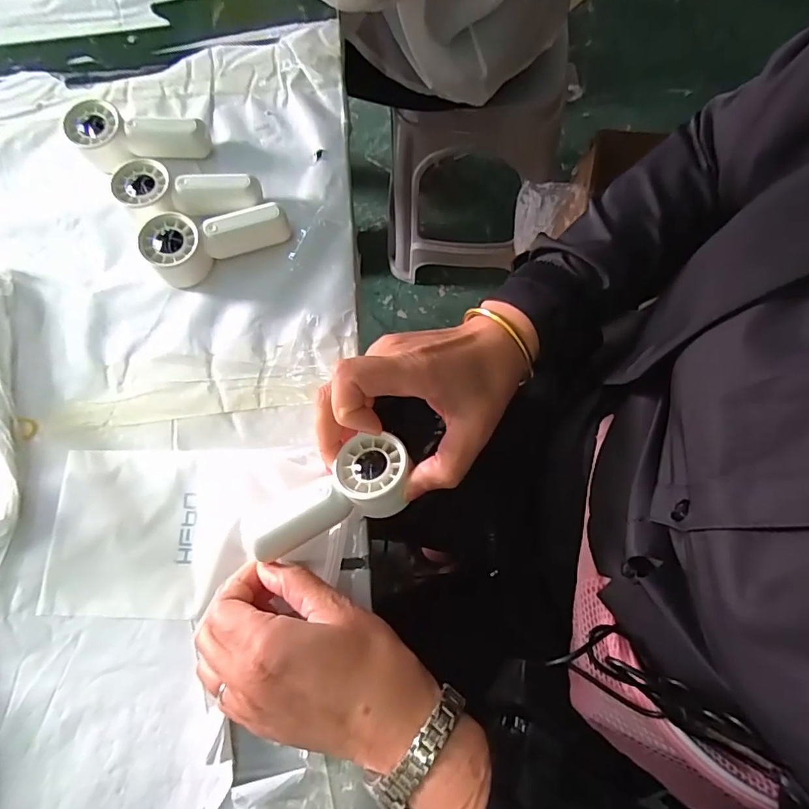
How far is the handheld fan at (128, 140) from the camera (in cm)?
42.2
